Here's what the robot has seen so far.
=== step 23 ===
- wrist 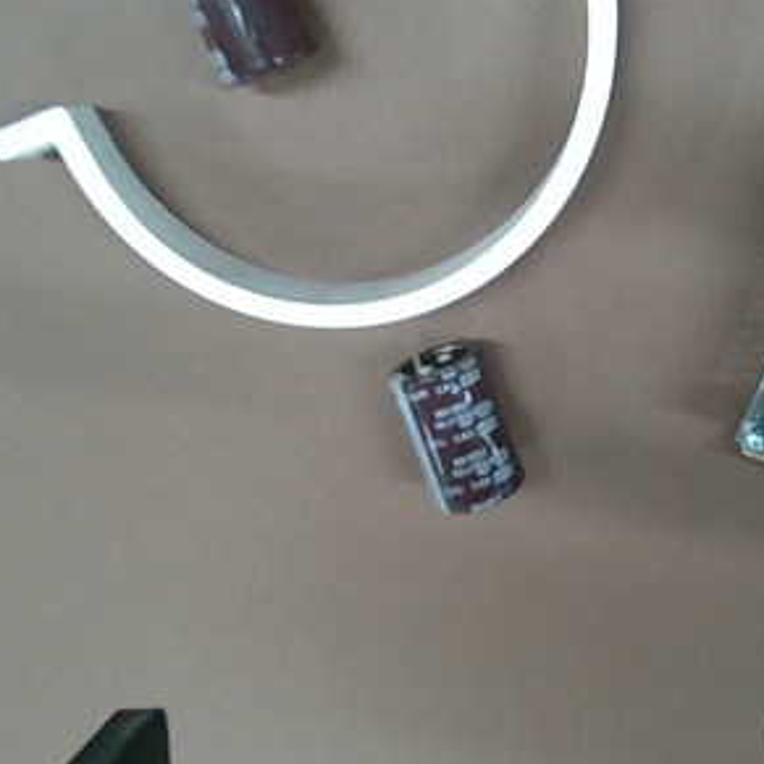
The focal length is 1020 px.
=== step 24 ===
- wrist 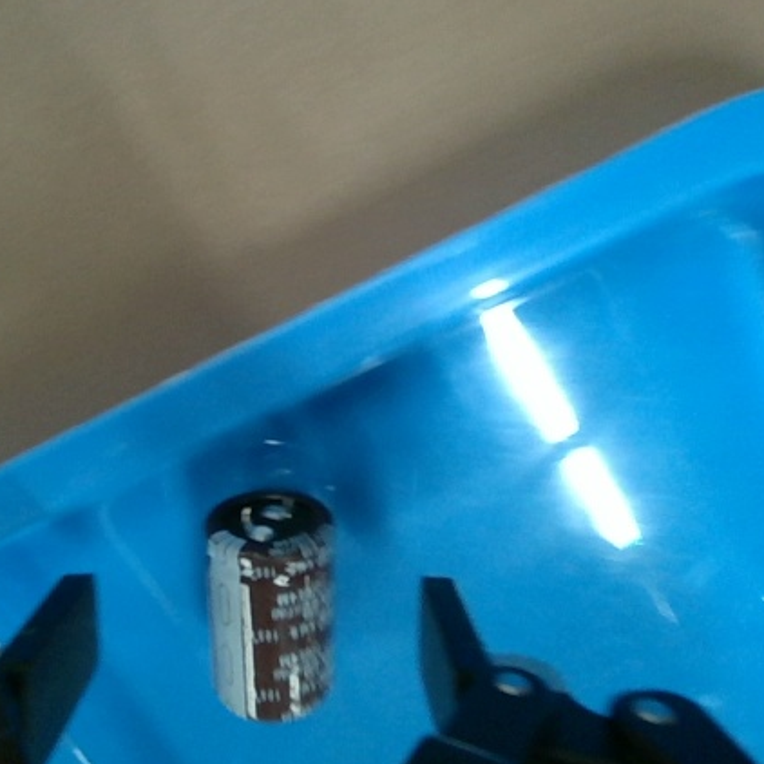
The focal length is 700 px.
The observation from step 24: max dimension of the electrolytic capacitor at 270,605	0.054m
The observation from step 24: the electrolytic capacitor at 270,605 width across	0.030m
